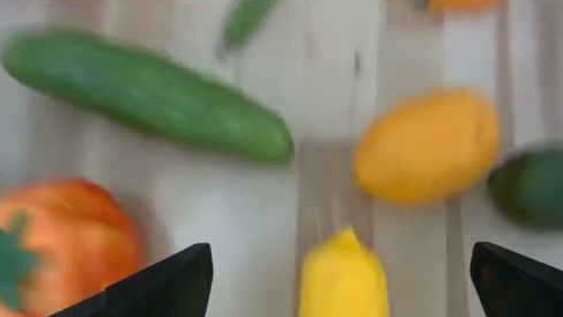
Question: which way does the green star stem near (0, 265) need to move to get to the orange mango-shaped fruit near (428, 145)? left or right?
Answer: Right

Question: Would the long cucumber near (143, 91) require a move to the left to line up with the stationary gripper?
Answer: No

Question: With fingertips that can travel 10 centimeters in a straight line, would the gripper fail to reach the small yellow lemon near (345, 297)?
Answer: No

